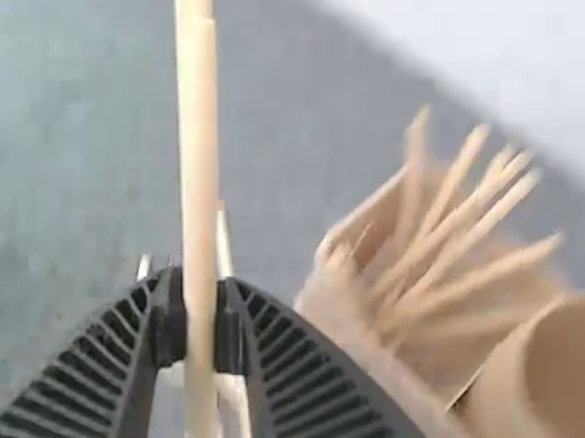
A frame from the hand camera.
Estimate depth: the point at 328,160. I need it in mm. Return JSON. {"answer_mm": 452}
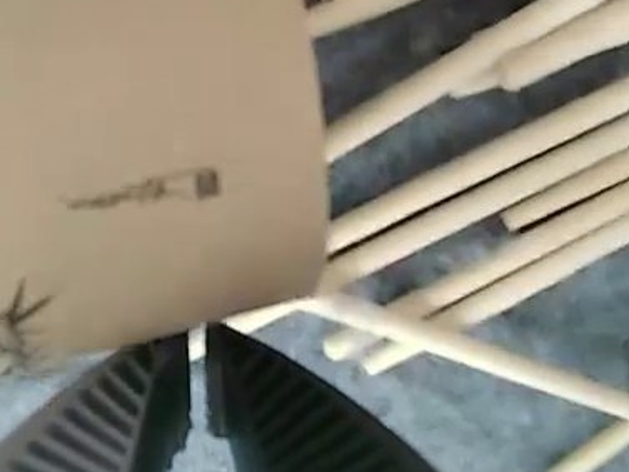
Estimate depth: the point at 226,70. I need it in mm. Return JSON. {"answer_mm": 91}
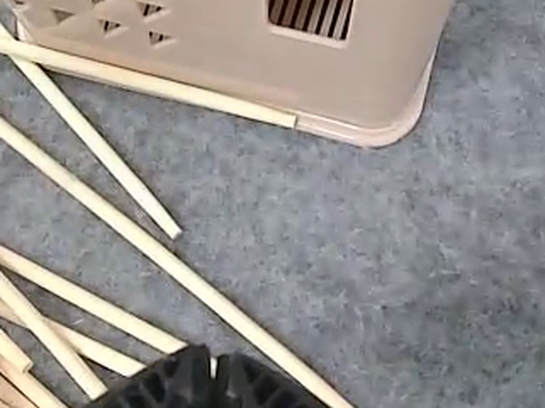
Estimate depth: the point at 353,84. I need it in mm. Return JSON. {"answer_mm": 230}
